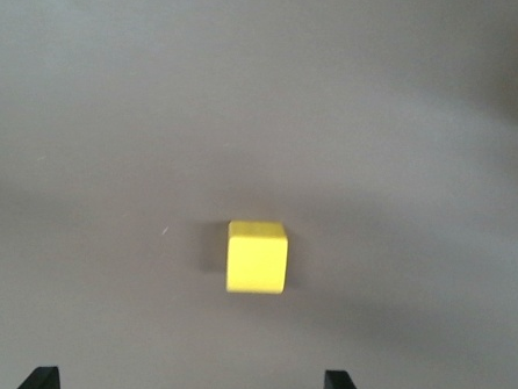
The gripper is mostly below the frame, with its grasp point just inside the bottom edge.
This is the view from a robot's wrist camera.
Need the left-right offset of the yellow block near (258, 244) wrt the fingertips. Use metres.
right: 0.040 metres

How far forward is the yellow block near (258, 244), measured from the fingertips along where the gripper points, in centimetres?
21.7 centimetres

